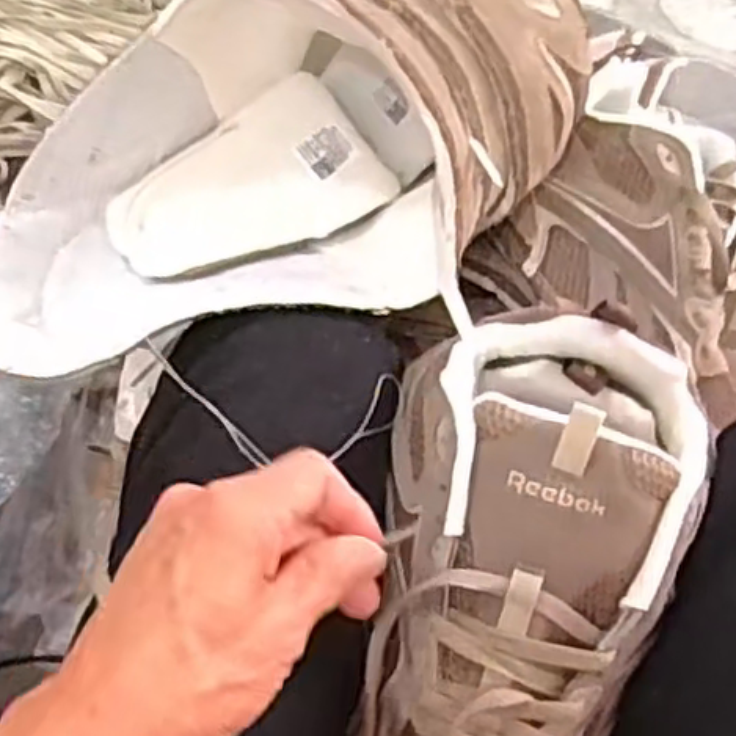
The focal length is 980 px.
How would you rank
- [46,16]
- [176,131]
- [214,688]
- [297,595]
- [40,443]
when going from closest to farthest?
[214,688] < [297,595] < [176,131] < [40,443] < [46,16]

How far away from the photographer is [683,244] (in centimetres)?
47.5

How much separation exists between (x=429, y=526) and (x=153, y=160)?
0.743 ft

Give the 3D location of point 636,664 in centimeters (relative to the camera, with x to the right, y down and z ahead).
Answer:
(9.9, 11.0, 37.6)

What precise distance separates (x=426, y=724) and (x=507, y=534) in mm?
83

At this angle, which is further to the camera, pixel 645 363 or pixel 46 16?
pixel 46 16

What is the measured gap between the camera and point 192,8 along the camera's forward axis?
1.360 feet

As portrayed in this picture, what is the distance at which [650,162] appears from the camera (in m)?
0.469

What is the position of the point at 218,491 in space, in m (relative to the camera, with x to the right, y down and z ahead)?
(-0.046, 0.038, 0.301)

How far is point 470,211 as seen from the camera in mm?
413

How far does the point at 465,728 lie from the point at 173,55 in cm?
30.4

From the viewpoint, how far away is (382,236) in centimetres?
45.0

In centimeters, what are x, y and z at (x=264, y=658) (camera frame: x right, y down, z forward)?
(-3.1, 8.7, 29.6)

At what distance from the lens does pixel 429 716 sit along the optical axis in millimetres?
370

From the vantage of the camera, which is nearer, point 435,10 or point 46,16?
point 435,10

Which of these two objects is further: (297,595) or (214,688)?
(297,595)

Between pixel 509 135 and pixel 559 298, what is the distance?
8.4 centimetres

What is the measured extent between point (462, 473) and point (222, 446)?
92 mm

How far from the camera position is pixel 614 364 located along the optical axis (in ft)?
1.295

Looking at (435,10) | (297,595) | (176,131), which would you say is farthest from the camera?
(176,131)

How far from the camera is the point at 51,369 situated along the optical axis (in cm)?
42.0

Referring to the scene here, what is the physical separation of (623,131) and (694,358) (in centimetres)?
11.5

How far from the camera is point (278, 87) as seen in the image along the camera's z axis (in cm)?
47.3
